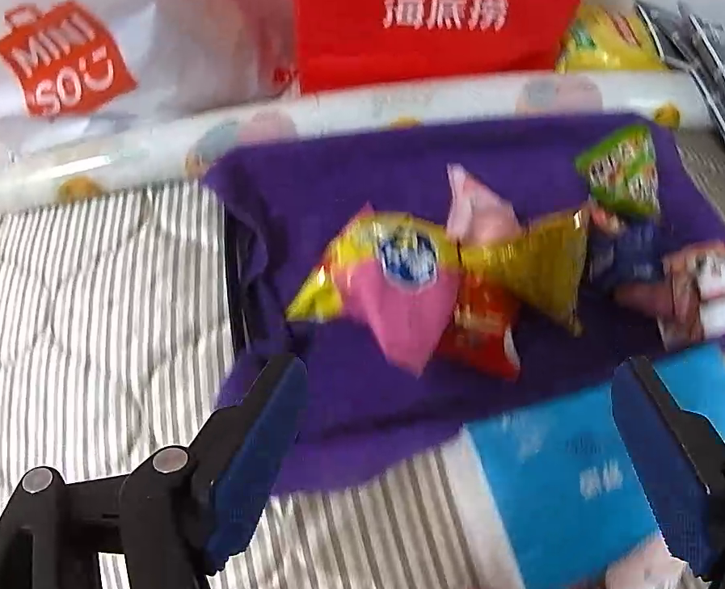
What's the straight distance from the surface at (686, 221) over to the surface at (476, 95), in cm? around 19 cm
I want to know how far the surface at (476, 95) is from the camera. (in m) around 0.34 m
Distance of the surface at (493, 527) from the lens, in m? around 0.20 m
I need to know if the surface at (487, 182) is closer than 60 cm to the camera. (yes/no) yes
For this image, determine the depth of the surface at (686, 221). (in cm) around 31 cm
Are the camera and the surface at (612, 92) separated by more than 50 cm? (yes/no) no
